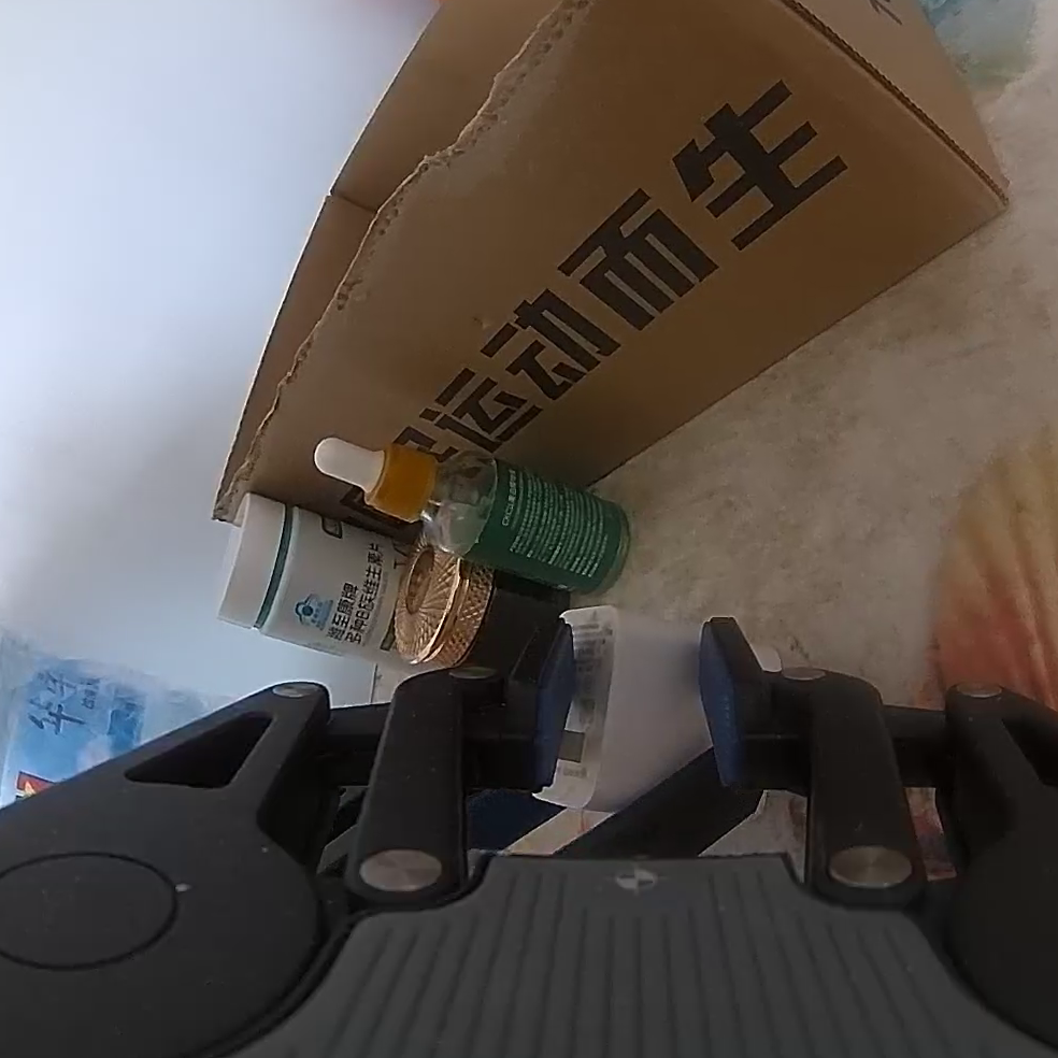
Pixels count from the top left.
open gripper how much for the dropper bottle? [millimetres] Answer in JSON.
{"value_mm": 29}

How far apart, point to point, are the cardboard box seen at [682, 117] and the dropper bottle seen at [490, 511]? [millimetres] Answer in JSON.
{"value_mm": 121}

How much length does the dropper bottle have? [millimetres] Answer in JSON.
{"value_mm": 96}

